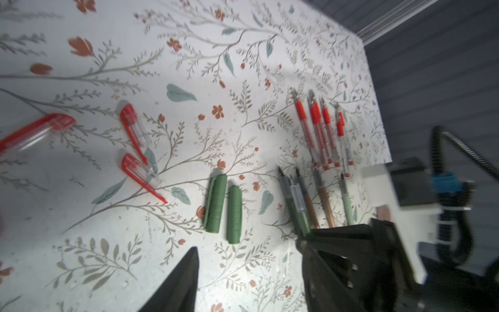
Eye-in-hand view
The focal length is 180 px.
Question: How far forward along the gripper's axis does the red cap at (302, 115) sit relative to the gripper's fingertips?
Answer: 241 millimeters

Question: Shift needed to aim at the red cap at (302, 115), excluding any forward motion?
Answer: right 93 millimeters and up 9 millimeters

